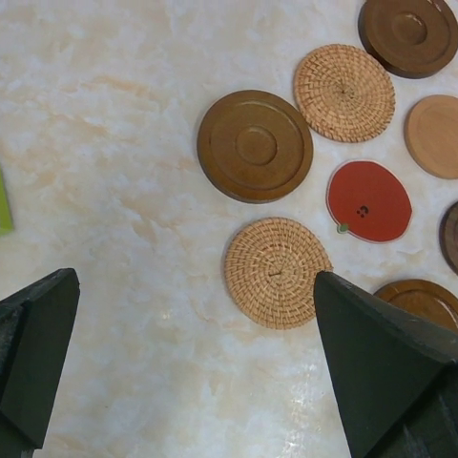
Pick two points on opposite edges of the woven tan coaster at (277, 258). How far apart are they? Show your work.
Real span ≈ 9.8 cm
Edges: (256, 322), (293, 221)
Span in the image = √((293 − 256)² + (322 − 221)²) = 108 px
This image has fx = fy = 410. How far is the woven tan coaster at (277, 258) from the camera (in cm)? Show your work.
Distance from the camera = focal length × real span / span in the image = 410 × 9.8 / 108 = 37.2 cm
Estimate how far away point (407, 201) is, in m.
0.40
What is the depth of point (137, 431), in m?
0.33
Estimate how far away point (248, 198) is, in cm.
37.4
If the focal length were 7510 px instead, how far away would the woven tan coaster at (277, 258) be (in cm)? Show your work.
Distance from the camera = focal length × real span / span in the image = 7510 × 9.8 / 108 = 681.5 cm
